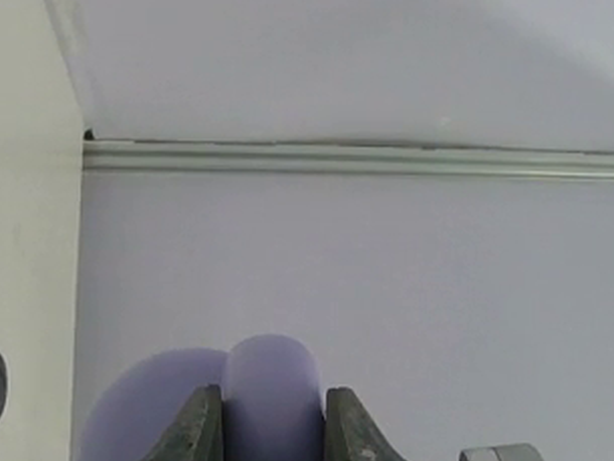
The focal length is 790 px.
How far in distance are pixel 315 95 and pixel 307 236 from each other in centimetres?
18.3

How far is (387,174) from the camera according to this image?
40.77 inches

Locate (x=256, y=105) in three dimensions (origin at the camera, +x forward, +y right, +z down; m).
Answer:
(0.927, -0.059, -0.143)

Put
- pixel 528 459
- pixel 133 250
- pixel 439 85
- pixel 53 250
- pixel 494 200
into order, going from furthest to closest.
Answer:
pixel 494 200, pixel 133 250, pixel 439 85, pixel 53 250, pixel 528 459

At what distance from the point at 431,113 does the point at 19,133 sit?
0.508 meters

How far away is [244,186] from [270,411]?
0.879 m

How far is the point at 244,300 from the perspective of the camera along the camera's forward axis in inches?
37.86

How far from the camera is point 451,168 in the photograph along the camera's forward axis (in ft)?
3.378

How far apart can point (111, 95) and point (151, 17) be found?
0.165 metres

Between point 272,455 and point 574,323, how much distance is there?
940 millimetres

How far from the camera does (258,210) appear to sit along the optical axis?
1.001m

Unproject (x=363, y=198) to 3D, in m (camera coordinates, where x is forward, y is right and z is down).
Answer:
(1.022, 0.072, -0.040)

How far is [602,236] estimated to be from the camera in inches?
41.21

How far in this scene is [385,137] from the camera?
1014mm

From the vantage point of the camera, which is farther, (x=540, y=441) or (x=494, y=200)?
(x=494, y=200)

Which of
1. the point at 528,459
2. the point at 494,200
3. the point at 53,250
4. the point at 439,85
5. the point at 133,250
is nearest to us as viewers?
the point at 528,459

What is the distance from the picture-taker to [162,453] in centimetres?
10.4

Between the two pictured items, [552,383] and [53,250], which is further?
[552,383]

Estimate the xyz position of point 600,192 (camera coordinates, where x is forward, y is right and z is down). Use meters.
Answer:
(1.067, 0.393, -0.050)

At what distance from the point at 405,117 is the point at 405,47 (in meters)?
0.152

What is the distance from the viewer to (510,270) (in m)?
1.015

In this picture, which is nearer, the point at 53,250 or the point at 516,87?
the point at 53,250

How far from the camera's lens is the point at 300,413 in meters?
0.138
